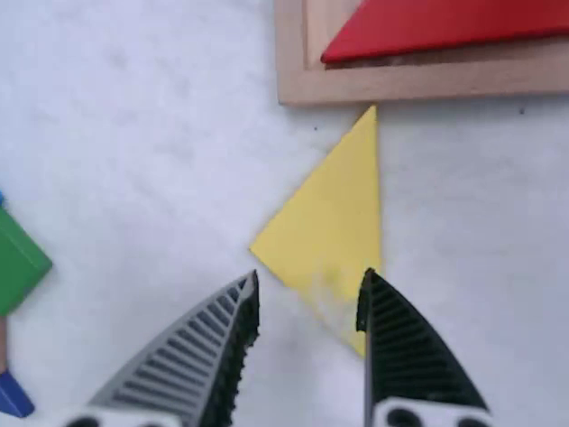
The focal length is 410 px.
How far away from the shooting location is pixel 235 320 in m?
0.105

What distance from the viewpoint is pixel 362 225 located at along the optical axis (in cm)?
15.6

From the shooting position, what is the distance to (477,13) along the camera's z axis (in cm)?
13.3

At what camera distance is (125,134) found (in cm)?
16.8

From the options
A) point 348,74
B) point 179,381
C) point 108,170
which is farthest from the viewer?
point 108,170

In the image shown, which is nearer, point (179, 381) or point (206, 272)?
point (179, 381)

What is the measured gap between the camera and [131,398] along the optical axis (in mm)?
80

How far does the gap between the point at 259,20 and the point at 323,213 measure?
74 mm

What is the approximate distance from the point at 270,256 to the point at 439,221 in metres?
0.066

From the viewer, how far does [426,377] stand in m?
0.086

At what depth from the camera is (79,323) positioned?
0.627 ft

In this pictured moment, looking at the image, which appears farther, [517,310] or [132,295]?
[132,295]

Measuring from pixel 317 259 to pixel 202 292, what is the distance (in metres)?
0.053

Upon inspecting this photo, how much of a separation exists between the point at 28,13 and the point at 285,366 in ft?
0.593

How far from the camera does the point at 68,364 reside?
197mm

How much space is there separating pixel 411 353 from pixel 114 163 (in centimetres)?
13.7

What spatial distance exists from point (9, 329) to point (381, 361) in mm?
194

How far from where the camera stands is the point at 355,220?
156 mm

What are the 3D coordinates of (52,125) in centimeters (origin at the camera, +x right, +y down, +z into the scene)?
(-9.8, -3.7, 17.3)

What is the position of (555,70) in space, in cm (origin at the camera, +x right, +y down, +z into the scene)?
(8.9, -4.7, 13.5)

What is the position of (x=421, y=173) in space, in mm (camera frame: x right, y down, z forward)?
(51, -15, 151)

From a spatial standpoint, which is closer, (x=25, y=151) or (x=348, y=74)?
(x=348, y=74)

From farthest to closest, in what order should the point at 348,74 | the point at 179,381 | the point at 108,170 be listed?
the point at 108,170
the point at 348,74
the point at 179,381
